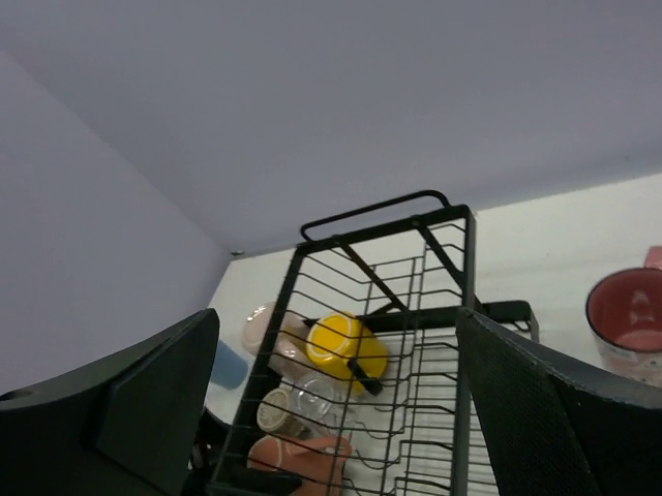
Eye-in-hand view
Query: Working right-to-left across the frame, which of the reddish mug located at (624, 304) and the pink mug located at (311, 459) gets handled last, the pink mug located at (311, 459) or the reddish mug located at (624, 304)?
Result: the pink mug
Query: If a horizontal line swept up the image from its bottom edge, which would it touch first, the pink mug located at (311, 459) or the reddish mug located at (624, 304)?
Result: the pink mug
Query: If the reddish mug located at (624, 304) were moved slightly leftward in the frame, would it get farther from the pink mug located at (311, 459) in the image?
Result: no
